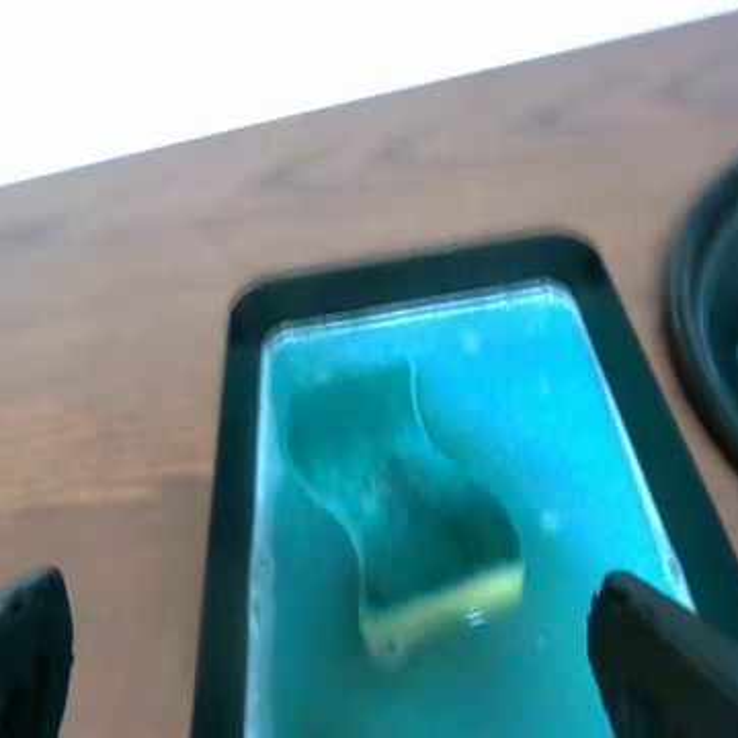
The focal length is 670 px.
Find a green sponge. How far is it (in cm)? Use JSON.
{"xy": [429, 525], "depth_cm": 25.7}
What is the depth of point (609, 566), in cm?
26.1
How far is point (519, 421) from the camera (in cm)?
31.2
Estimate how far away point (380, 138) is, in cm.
50.0
